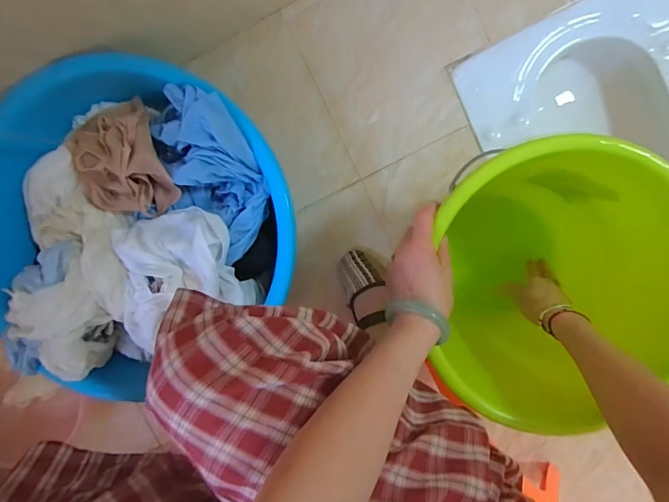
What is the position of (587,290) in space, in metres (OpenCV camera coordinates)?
(0.374, 0.058, 0.556)

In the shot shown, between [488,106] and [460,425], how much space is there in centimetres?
53.0

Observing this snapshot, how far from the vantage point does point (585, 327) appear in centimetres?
42.8

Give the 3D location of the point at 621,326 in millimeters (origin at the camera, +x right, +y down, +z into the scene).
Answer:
(391, 102, 508)

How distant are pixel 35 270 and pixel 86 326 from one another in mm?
106

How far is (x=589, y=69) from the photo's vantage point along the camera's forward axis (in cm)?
67.5

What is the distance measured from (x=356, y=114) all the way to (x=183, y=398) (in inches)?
21.46

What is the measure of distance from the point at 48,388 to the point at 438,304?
80.2 cm

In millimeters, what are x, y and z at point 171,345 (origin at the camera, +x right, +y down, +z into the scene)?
(-132, 77, 338)

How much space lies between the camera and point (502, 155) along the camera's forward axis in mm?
400

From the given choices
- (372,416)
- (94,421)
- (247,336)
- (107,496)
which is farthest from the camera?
(94,421)

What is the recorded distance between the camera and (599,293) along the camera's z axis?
1.760 feet

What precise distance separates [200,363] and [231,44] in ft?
1.964

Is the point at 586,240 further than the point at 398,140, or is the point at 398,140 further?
the point at 398,140

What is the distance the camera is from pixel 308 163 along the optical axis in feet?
2.403

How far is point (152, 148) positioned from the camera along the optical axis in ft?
1.820

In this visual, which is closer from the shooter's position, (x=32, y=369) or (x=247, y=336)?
(x=247, y=336)

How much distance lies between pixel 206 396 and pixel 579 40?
761mm

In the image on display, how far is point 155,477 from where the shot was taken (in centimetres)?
45.9

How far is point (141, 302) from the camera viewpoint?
0.540 meters

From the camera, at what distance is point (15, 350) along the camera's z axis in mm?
624

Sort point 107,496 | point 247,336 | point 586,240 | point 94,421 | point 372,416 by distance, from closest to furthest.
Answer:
point 372,416, point 247,336, point 107,496, point 586,240, point 94,421

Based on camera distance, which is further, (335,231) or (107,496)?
(335,231)
